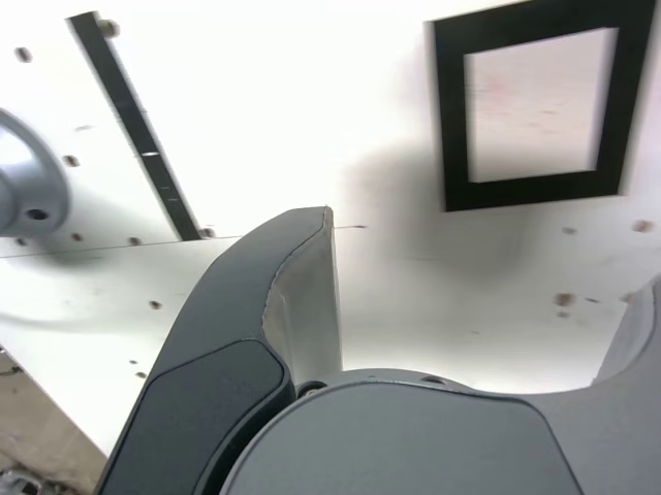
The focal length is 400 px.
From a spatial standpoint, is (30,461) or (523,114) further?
(30,461)

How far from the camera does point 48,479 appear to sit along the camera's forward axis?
2.647m

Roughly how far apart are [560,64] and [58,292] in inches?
16.35

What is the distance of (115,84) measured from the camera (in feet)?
0.778

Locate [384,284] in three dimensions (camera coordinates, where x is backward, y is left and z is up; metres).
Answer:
(-0.290, -0.041, -0.026)

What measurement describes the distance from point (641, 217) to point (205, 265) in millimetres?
288

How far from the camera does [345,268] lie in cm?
28.9

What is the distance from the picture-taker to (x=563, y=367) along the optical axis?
1.008ft

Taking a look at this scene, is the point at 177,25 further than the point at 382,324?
No

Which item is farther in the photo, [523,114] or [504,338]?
[504,338]

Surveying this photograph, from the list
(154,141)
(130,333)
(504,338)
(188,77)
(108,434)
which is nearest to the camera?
(188,77)

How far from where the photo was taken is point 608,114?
20.1 cm

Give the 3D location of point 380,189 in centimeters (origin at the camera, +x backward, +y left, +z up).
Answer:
(-24.7, -3.3, 3.6)

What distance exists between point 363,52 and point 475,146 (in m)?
0.080

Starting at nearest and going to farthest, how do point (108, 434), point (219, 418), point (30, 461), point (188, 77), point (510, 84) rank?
point (219, 418) → point (510, 84) → point (188, 77) → point (108, 434) → point (30, 461)

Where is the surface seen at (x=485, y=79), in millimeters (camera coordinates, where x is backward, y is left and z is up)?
(-202, -80, 85)

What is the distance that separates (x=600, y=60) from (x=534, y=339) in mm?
191

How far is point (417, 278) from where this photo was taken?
282mm

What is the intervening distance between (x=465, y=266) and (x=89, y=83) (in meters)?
0.262

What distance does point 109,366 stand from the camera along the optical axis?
420 millimetres

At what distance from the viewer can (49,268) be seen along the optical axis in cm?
34.5

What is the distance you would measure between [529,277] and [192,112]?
23.8 cm

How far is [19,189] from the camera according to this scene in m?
0.270
